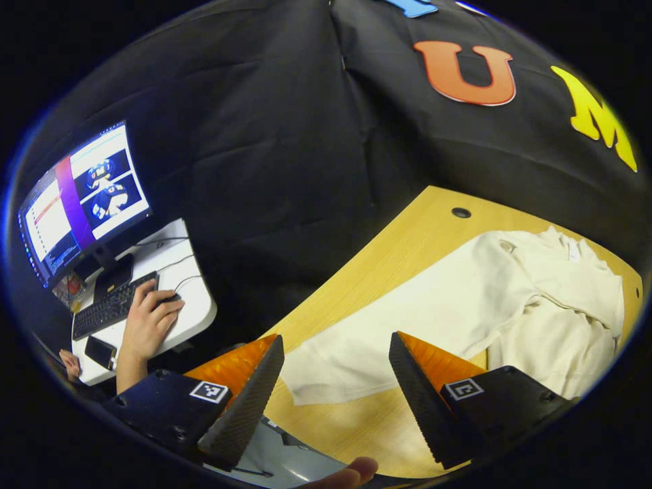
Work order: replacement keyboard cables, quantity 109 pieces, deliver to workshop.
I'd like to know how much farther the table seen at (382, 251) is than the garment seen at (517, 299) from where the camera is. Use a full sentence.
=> Relative to the garment seen at (517, 299), the table seen at (382, 251) is further back by 18.8 centimeters.
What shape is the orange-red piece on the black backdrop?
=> It is shaped like the letter U.
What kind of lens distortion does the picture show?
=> Wide-angle fisheye distortion, with dark corners
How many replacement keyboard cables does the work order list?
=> The work order lists 109 pieces.
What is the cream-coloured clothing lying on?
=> A light wooden table
